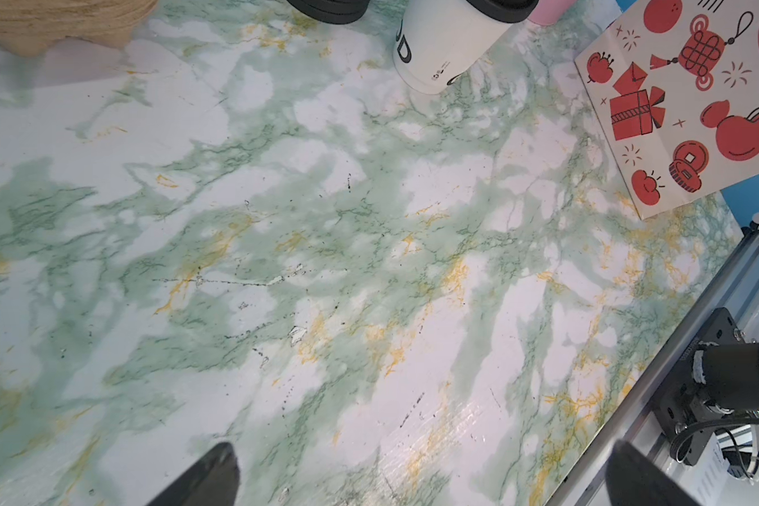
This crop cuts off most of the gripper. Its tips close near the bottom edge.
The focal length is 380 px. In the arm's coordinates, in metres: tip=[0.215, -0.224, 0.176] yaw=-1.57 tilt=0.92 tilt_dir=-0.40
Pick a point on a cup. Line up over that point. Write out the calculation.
Cup: pixel (452, 18)
Spot straight below the gripper: (294, 422)
Offset right in the picture ≈ 0.065 m
Offset up in the picture ≈ 0.249 m
Picture right, in the arm's axes = (cos(yaw), sin(yaw)) = (cos(-1.57), sin(-1.57)) = (0.001, -1.000)
Picture up, in the arm's axes = (-sin(yaw), cos(yaw)) = (1.000, 0.001)
Move = offset right × picture right + offset up × picture up = 0.065 × (0.001, -1.000) + 0.249 × (1.000, 0.001) = (0.249, -0.065) m
Goal = tip + move = (0.215, -0.224) + (0.249, -0.065) = (0.464, -0.289) m
Distance to move = √(0.249² + (-0.065)²) = 0.257 m
Already lined up (within 0.02 m)? 0.257 ≥ 0.02, so no
